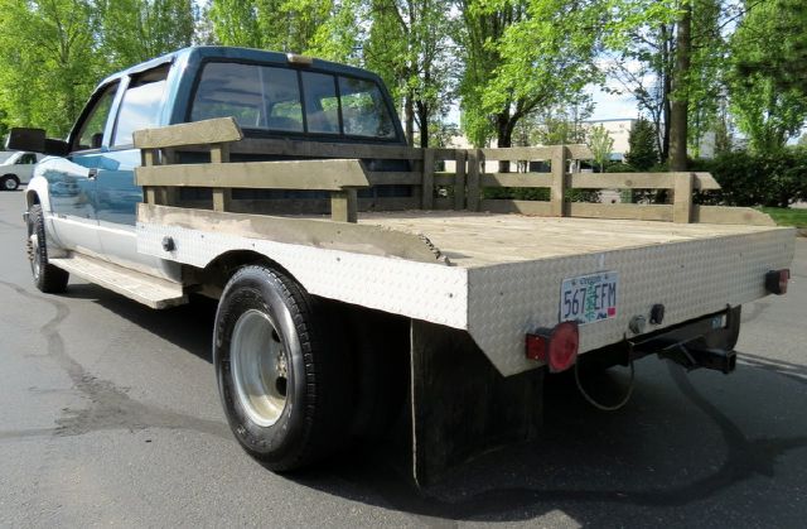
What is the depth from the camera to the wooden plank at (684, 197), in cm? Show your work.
Edges: (683, 172), (681, 223)
True size across the line of sight ≈ 34.0 cm
Size in pixels = √((683 − 681)² + (223 − 172)²) = 51 px
Focal length ≈ 660 px
Distance from the camera = focal length × true size ÷ size in pixels = 660 × 34.0 ÷ 51 = 440.0 cm
